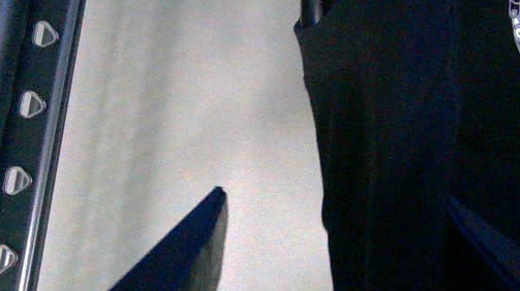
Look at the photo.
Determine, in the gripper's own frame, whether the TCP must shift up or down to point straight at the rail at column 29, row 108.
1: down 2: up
1
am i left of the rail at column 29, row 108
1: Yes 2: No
2
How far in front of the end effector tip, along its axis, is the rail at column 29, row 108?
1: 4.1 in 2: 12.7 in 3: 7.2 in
3
